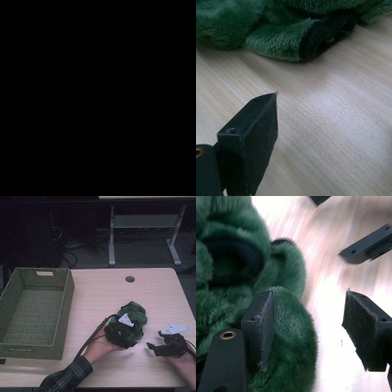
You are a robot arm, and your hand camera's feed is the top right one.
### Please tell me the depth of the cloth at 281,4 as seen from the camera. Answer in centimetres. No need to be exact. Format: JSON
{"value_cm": 13}

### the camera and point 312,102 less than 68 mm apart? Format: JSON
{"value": false}

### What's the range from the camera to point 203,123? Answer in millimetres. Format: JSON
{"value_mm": 129}

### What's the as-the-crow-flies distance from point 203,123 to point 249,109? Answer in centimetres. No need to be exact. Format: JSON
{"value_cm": 6}

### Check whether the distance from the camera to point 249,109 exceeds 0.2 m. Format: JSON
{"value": false}

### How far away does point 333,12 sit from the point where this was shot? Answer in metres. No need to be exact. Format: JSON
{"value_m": 0.13}

